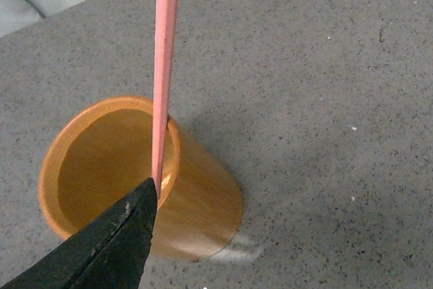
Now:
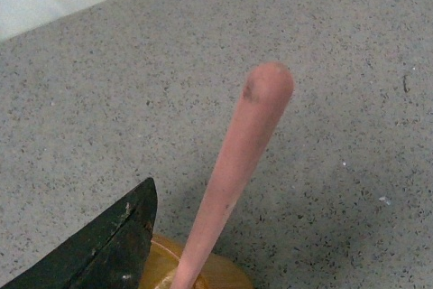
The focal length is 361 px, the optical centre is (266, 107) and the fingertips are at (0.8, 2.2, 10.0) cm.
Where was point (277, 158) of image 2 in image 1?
[267, 94]
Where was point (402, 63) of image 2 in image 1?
[381, 19]
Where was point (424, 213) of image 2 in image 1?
[384, 137]
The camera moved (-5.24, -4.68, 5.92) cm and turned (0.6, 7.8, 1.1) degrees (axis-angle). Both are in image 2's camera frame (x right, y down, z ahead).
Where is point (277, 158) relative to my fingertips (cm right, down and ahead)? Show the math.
Match in image 1: (267, 94)
Lens distortion: small
With the camera's turn undone = (267, 94) rotated by (-0.6, -7.8, -1.1) degrees = (217, 98)
Parallax in x = 217 − 277 = -60 px
Pixels from centre = 217 − 266 = -49 px
Depth = (focal length × move right − pixels from centre × move ahead) / parallax = (361 × (-5.24) − (-49) × 5.92) / (-60) = (-1891.64 − (-290.08)) / (-60) = -1601.56 / (-60) = 26.7 cm
Right of the camera = (x − centre x) × depth / focal length = (277 − 266) × 26.7 / 361 = 0.8 cm
Down from the camera = (y − centre y) × depth / focal length = (158 − 107) × 26.7 / 361 = 3.8 cm
From the fingertips = (right, down, depth) − fingertips = (0.8, 3.8, 26.7) − (0.8, 2.2, 10.0) = (0.0, 1.6, 16.7) cm
Between the fingers? no
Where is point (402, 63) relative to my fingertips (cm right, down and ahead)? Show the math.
Match in image 1: (381, 19)
Lens distortion: small
With the camera's turn undone = (381, 19) rotated by (-0.6, -7.8, -1.1) degrees = (327, 24)
Parallax in x = 327 − 402 = -75 px
Pixels from centre = 327 − 266 = 61 px
Depth = (focal length × move right − pixels from centre × move ahead) / parallax = (361 × (-5.24) − 61 × 5.92) / (-75) = (-1891.64 − 361.12) / (-75) = -2252.76 / (-75) = 30.0 cm
Right of the camera = (x − centre x) × depth / focal length = (402 − 266) × 30.0 / 361 = 11.3 cm
Down from the camera = (y − centre y) × depth / focal length = (63 − 107) × 30.0 / 361 = -3.7 cm
From the fingertips = (right, down, depth) − fingertips = (11.3, -3.7, 30.0) − (0.8, 2.2, 10.0) = (10.5, -5.9, 20.0) cm
Between the fingers? no
